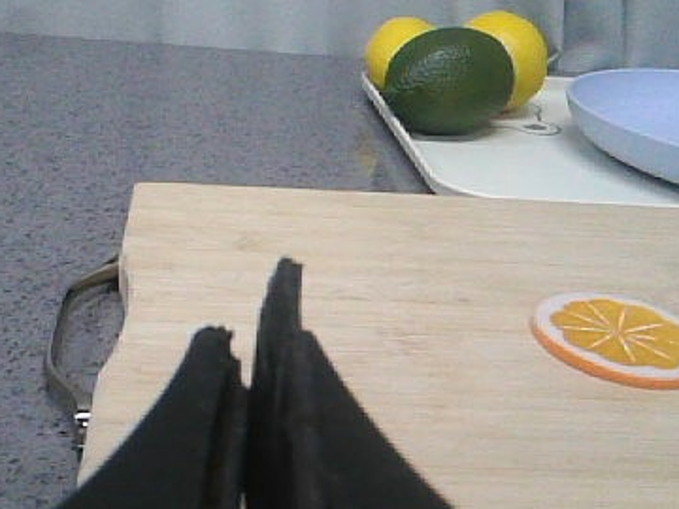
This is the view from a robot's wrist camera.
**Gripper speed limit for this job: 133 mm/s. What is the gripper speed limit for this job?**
133 mm/s

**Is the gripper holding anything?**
No, nothing can be seen held in it.

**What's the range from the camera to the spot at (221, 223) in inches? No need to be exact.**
15 inches.

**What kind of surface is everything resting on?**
A grey speckled tabletop or counter.

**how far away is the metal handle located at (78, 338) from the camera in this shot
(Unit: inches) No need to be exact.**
12 inches.

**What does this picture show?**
A dark gripper reaches over a wooden board with an orange slice on it, and behind it are a dark green avocado-like fruit, yellow fruits and a pale blue dish on a white tray or board.

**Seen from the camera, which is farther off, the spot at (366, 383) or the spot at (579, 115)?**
The spot at (579, 115).

